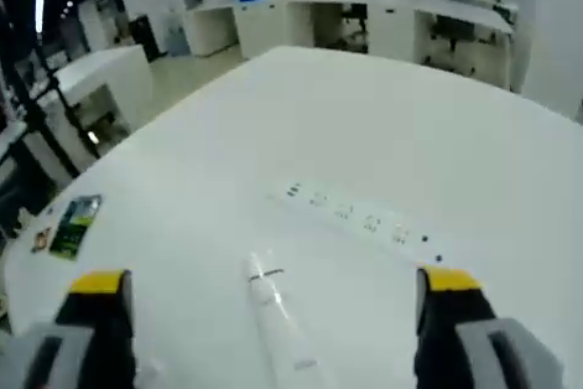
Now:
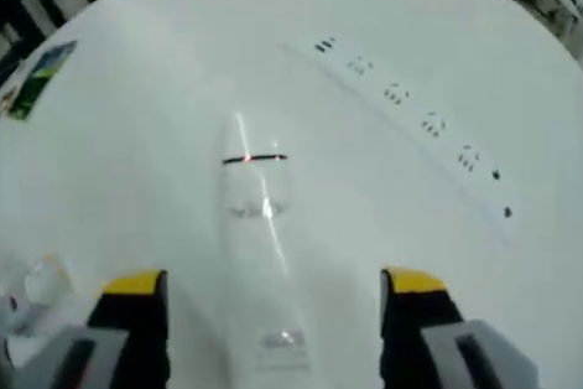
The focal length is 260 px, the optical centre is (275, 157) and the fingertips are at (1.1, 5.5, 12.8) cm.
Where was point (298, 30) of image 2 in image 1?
[273, 181]
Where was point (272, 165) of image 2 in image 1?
[277, 276]
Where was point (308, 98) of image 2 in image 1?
[289, 231]
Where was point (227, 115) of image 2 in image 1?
[242, 252]
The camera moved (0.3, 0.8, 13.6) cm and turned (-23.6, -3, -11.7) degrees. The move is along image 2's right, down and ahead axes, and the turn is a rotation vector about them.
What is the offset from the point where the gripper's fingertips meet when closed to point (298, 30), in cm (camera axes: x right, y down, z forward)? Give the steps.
In image 1: (273, 181)
Lens distortion: too large to triangulate
Depth by eye ≈ 24.6 cm
Right of the camera ≈ 2.4 cm
Down from the camera ≈ -13.3 cm
Offset = (right, down, depth) − fingertips = (2.4, -13.3, 24.6) − (1.1, 5.5, 12.8) = (1.3, -18.8, 11.8) cm
Between the fingers? no
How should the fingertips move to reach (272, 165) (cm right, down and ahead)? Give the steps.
In image 1: (277, 276)
Lens distortion: small
With the camera's turn undone = (277, 276) rotated by (23.6, 3, 11.7) degrees = (278, 162)
Parallax in x = 278 − 272 = 6 px, too small to triangulate
Depth by eye ≈ 18.0 cm
Right of the camera = (x − centre x) × depth / focal length = (272 − 275) × 18.0 / 260 = -0.2 cm
Down from the camera = (y − centre y) × depth / focal length = (165 − 157) × 18.0 / 260 = 0.6 cm
Offset = (right, down, depth) − fingertips = (-0.2, 0.6, 18.0) − (1.1, 5.5, 12.8) = (-1.3, -4.9, 5.2) cm
Between the fingers? no
